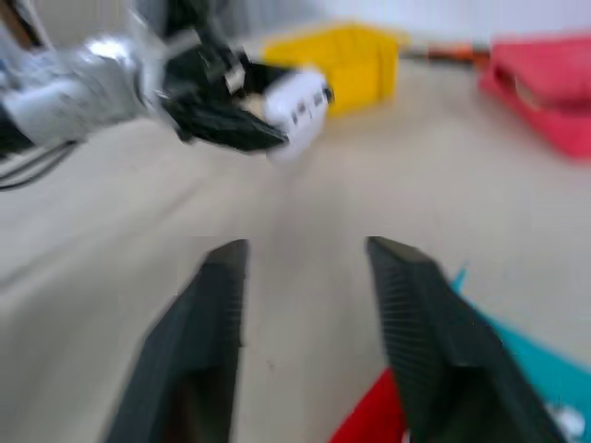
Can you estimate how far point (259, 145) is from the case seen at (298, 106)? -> Estimated: 1.4 in.
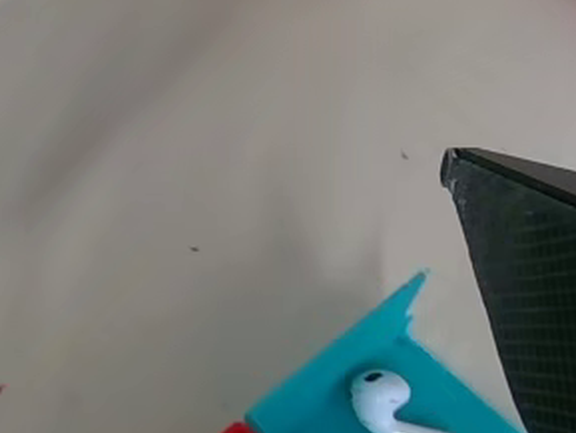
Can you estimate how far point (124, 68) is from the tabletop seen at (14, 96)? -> Estimated: 2.0 in.
